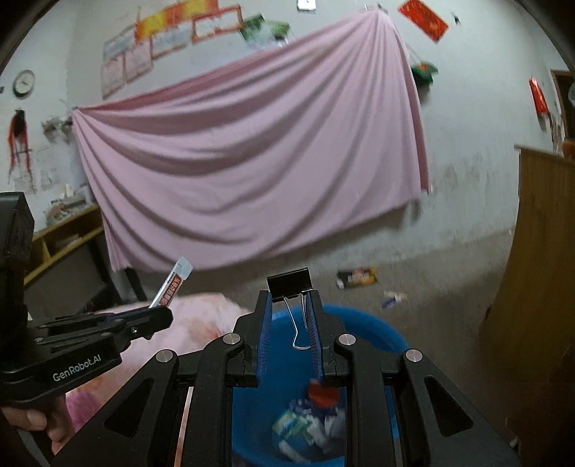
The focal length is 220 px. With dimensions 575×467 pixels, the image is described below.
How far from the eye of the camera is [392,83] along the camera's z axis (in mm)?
773

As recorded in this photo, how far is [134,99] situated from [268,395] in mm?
1328

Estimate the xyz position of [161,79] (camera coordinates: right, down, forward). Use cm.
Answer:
(-64.9, -83.8, 79.6)

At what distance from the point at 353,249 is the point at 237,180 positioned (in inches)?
27.81

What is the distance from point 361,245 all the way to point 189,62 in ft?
4.45

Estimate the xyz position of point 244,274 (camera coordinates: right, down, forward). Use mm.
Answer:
(-225, 199, 1215)

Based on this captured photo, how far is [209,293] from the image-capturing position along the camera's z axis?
1257 mm

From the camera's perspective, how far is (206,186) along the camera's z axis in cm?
97.7

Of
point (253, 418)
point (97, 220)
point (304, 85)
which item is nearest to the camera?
point (253, 418)

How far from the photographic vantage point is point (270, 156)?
0.94 meters

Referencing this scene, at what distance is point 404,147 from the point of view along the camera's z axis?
0.88m

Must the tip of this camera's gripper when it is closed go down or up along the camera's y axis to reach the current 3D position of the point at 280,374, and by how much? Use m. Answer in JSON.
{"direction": "down", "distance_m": 0.216}

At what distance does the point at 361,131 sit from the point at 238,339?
3.391 feet

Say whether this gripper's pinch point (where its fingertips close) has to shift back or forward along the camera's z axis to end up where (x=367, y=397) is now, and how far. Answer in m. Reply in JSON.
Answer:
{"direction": "back", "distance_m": 0.082}

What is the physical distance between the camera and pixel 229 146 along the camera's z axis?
0.91 meters

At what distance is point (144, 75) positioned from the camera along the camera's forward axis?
2.528 feet

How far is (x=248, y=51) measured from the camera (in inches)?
30.52

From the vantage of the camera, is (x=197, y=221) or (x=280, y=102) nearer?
(x=280, y=102)

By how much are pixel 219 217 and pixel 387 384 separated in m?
1.02

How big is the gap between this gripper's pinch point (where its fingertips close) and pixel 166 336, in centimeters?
23.7

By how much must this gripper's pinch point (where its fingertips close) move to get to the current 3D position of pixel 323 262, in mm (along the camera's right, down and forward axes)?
(209, 91, 1068)

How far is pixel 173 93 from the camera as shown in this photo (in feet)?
2.59

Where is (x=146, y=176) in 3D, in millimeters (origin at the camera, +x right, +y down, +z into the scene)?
(-699, -315, 924)

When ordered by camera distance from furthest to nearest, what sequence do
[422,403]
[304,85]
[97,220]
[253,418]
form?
[97,220] > [304,85] > [253,418] > [422,403]

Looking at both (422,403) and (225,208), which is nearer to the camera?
(422,403)

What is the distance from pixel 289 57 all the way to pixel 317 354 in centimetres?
111.3

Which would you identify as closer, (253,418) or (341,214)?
(253,418)
